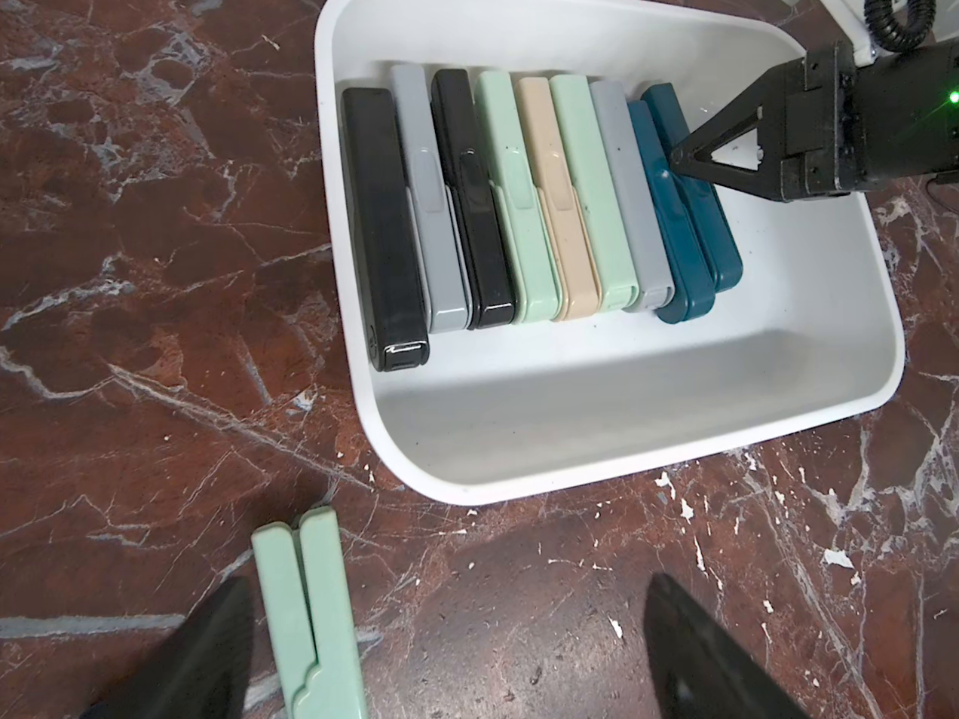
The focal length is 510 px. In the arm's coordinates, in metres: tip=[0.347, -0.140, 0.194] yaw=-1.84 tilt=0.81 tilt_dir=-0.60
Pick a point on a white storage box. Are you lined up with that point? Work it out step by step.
White storage box: pixel (534, 407)
Where the gripper would land, going straight down: (340, 526)
Gap right in the picture: about 0.115 m
Gap up in the picture: about 0.059 m
Picture right, in the arm's axes = (cos(yaw), sin(yaw)) = (cos(-1.84), sin(-1.84)) = (-0.266, -0.964)
Picture up, in the arm's axes = (-sin(yaw), cos(yaw)) = (0.964, -0.266)
Move = gap right * picture right + gap up * picture up = 0.115 * (-0.266, -0.964) + 0.059 * (0.964, -0.266) = (0.026, -0.127) m
Target = tip + move = (0.347, -0.140) + (0.026, -0.127) = (0.373, -0.267) m
Distance to move = sqrt(0.026^2 + (-0.127)^2) = 0.130 m
Lined up (within 0.02 m)? 0.130 >= 0.02, so no
